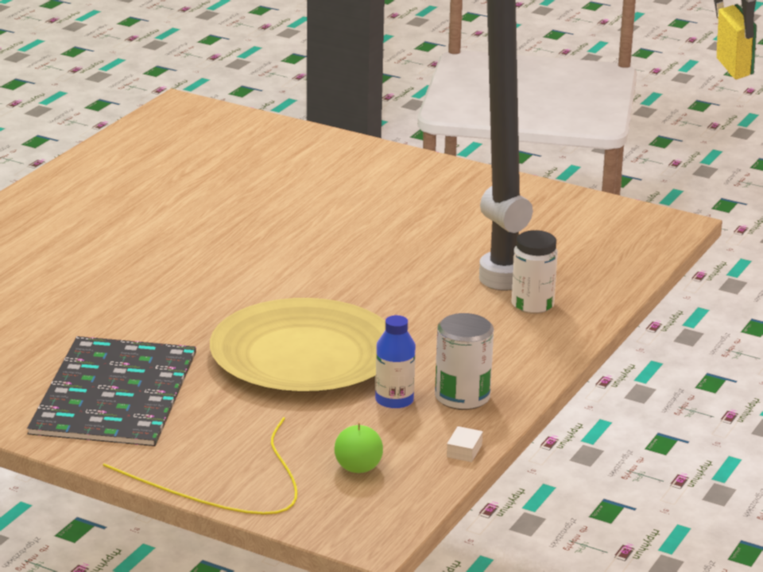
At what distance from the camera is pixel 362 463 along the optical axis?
268.5cm

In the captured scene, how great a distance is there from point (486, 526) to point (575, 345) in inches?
41.68

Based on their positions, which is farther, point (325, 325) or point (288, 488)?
point (325, 325)

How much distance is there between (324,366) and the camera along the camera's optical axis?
2939 mm

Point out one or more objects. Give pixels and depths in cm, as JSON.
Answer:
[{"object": "block", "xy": [464, 444], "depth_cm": 274.1}]

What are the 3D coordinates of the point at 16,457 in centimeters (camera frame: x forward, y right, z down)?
(273.8, -46.2, 21.7)

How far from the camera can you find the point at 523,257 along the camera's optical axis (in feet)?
10.01

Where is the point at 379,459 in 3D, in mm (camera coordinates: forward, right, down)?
(2701, -2, 217)

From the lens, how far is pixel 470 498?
2.69 m

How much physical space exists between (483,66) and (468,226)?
4.916 feet

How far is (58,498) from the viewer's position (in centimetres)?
405.6

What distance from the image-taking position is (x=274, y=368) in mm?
2933

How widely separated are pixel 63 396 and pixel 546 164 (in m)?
2.75

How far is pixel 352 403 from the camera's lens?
2.86 meters

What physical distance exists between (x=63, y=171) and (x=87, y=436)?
0.82m

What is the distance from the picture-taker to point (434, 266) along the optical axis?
3.22 m

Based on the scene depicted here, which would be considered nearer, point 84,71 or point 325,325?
point 325,325

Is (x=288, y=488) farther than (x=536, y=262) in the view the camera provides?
No
